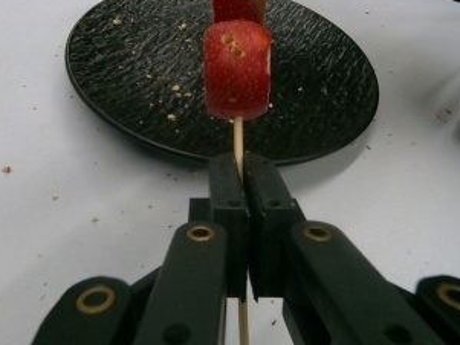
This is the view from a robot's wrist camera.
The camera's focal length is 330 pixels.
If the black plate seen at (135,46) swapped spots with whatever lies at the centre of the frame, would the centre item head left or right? left
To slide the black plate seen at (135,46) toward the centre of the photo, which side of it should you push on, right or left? left
